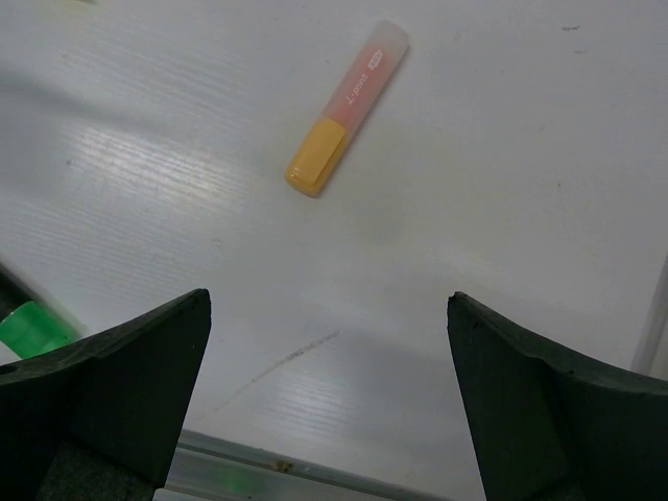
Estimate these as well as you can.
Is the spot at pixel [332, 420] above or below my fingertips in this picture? In the picture, the spot at pixel [332, 420] is below the fingertips.
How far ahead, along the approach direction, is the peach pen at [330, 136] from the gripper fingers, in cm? 12.7 cm in the pointing direction.
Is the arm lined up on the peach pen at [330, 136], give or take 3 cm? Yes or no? yes
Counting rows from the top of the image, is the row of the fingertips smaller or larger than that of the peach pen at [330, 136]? The row number is larger for the fingertips.
